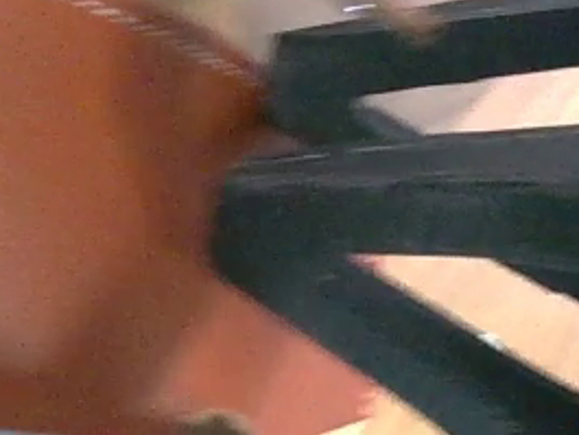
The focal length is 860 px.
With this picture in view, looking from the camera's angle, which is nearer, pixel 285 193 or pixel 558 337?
pixel 285 193

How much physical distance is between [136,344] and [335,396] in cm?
5.4

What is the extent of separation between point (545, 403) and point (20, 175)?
0.229 ft

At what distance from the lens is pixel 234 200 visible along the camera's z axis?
0.101 m

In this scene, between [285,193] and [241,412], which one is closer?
[285,193]

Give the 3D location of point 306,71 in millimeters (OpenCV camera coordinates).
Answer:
(3, -21, 125)

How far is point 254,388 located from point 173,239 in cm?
3.3

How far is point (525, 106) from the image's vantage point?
217 millimetres

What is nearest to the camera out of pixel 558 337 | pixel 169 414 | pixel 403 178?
pixel 403 178

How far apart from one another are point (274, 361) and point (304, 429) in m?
0.020

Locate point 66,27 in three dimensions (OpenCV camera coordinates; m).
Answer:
(-0.026, -0.023, 0.106)

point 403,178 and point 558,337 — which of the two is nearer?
point 403,178

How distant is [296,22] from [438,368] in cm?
6.7

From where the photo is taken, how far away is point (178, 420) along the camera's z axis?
123 millimetres

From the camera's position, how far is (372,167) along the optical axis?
3.74 inches

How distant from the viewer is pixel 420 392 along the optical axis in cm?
10.4

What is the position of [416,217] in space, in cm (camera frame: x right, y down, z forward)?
(1.4, 0.0, 9.2)

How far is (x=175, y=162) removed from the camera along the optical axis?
0.389ft

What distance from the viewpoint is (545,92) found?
8.89 inches

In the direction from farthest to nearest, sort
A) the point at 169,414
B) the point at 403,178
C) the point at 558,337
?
the point at 558,337, the point at 169,414, the point at 403,178

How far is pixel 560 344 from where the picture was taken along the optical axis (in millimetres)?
253

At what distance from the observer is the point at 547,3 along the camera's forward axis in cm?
11.8

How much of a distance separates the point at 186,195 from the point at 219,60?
0.073 ft
